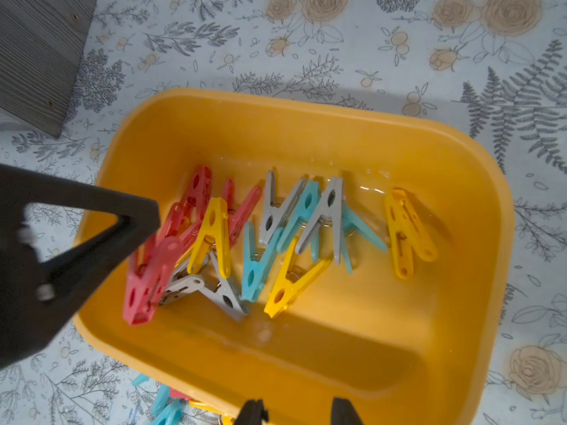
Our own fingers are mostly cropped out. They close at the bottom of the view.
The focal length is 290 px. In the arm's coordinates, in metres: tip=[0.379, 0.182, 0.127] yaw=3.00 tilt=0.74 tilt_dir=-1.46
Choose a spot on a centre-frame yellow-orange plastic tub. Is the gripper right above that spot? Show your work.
Centre-frame yellow-orange plastic tub: at (381, 341)
Where the gripper would land: (333, 371)
Gap right in the picture ≈ 0.034 m
Gap up in the picture ≈ 0.019 m
Picture right, in the arm's axes = (cos(yaw), sin(yaw)) = (cos(3.00), sin(3.00)) = (-0.990, 0.141)
Picture up, in the arm's axes = (-sin(yaw), cos(yaw)) = (-0.141, -0.990)
Move = gap right × picture right + gap up × picture up = 0.034 × (-0.990, 0.141) + 0.019 × (-0.141, -0.990) = (-0.036, -0.014) m
Goal = tip + move = (0.379, 0.182) + (-0.036, -0.014) = (0.343, 0.168) m
Distance to move = √((-0.036)² + (-0.014)²) = 0.039 m
Lined up (within 0.02 m)? 0.039 ≥ 0.02, so no
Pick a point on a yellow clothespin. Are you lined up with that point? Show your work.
Yellow clothespin: at (407, 232)
Where the gripper would land: (333, 371)
Gap right in the picture ≈ 0.053 m
Gap up in the picture ≈ 0.084 m
Picture right, in the arm's axes = (cos(yaw), sin(yaw)) = (cos(3.00), sin(3.00)) = (-0.990, 0.141)
Picture up, in the arm's axes = (-sin(yaw), cos(yaw)) = (-0.141, -0.990)
Move = gap right × picture right + gap up × picture up = 0.053 × (-0.990, 0.141) + 0.084 × (-0.141, -0.990) = (-0.064, -0.076) m
Goal = tip + move = (0.379, 0.182) + (-0.064, -0.076) = (0.315, 0.106) m
Distance to move = √((-0.064)² + (-0.076)²) = 0.099 m
Lined up (within 0.02 m)? 0.099 ≥ 0.02, so no
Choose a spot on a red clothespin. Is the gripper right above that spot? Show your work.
Red clothespin: at (196, 196)
Where the gripper would land: (333, 371)
Gap right in the picture ≈ -0.108 m
Gap up in the picture ≈ 0.124 m
Picture right, in the arm's axes = (cos(yaw), sin(yaw)) = (cos(3.00), sin(3.00)) = (-0.990, 0.141)
Picture up, in the arm's axes = (-sin(yaw), cos(yaw)) = (-0.141, -0.990)
Move = gap right × picture right + gap up × picture up = -0.108 × (-0.990, 0.141) + 0.124 × (-0.141, -0.990) = (0.089, -0.138) m
Goal = tip + move = (0.379, 0.182) + (0.089, -0.138) = (0.468, 0.044) m
Distance to move = √(0.089² + (-0.138)²) = 0.164 m
Lined up (within 0.02 m)? 0.164 ≥ 0.02, so no
